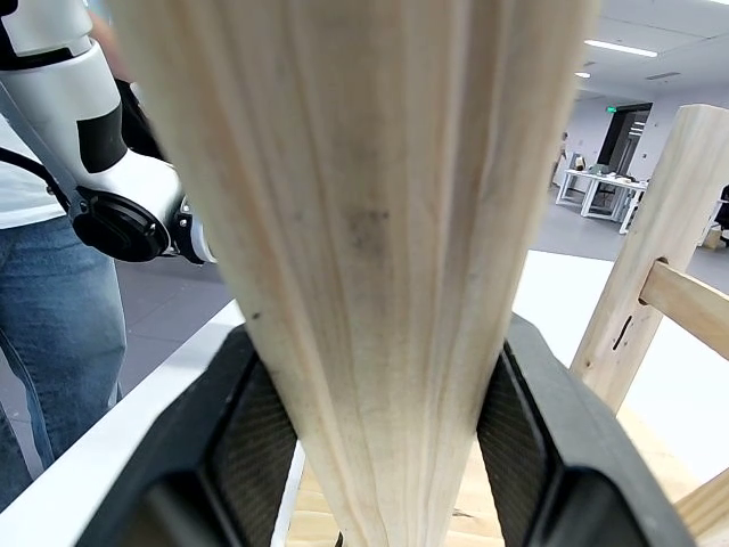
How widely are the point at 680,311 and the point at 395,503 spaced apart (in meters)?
0.192

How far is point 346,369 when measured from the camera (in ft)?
0.205

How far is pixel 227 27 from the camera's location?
0.120 feet

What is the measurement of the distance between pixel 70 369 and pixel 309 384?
0.706 metres

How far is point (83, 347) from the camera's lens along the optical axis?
56.2 cm

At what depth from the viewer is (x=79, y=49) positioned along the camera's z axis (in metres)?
0.240

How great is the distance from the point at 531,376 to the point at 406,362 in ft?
0.073

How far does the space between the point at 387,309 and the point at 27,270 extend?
2.128 ft

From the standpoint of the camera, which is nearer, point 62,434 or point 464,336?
point 464,336

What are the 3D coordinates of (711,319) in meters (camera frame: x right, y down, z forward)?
(0.168, 0.015, 0.172)

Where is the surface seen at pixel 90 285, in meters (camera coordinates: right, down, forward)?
(-0.444, -0.008, 0.538)

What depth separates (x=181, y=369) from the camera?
289 mm

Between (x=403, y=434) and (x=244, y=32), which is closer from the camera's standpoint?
(x=244, y=32)

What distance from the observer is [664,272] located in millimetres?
196

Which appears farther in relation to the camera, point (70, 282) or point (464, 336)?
point (70, 282)

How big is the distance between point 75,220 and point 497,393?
0.366 m

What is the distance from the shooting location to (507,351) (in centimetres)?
6.8

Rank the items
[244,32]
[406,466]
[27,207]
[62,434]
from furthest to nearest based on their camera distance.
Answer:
[62,434] > [27,207] > [406,466] > [244,32]

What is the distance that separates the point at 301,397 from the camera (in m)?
0.069

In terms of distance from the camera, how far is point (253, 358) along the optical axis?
6.7 cm

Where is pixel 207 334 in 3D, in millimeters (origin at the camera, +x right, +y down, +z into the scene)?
(-158, 41, 324)

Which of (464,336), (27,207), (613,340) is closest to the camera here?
(464,336)
